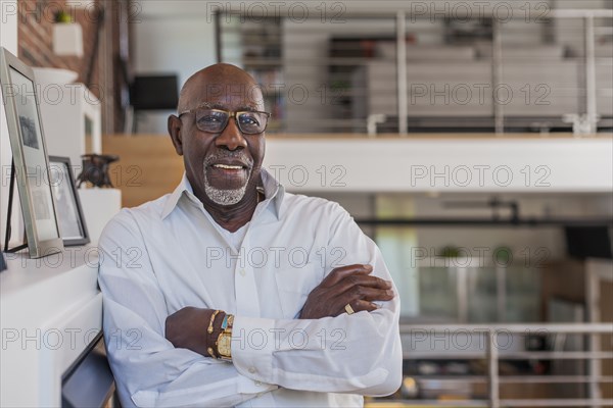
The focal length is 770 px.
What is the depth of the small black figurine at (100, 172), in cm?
262.3
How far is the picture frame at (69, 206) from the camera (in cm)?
209.0
